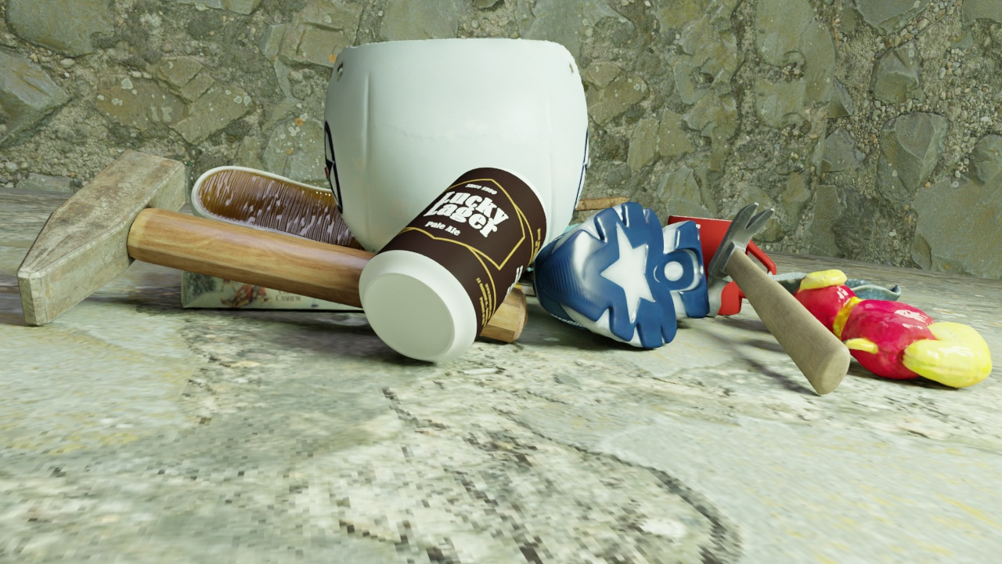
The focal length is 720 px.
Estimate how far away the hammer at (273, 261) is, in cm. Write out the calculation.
Edges: (15, 274), (524, 293)
Real size parallel to the image plane ≈ 33.1 cm
Size in the image = sqrt((524 - 15)^2 + (293 - 274)^2) = 509 px
Depth = focal length * real size / size in the image = 720 * 33.1 / 509 = 46.8 cm
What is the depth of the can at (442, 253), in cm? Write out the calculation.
Edges: (381, 339), (533, 189)
Real size parallel to the image plane ≈ 12.6 cm
Size in the image = sqrt((533 - 381)^2 + (339 - 189)^2) = 214 px
Depth = focal length * real size / size in the image = 720 * 12.6 / 214 = 42.4 cm
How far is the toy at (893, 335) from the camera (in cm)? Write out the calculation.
Edges: (794, 293), (989, 376)
Real size parallel to the image plane ≈ 14.9 cm
Size in the image = sqrt((989 - 794)^2 + (376 - 293)^2) = 212 px
Depth = focal length * real size / size in the image = 720 * 14.9 / 212 = 50.6 cm
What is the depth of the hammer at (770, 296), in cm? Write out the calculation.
Edges: (735, 216), (829, 393)
Real size parallel to the image plane ≈ 15.7 cm
Size in the image = sqrt((829 - 735)^2 + (393 - 216)^2) = 200 px
Depth = focal length * real size / size in the image = 720 * 15.7 / 200 = 56.5 cm
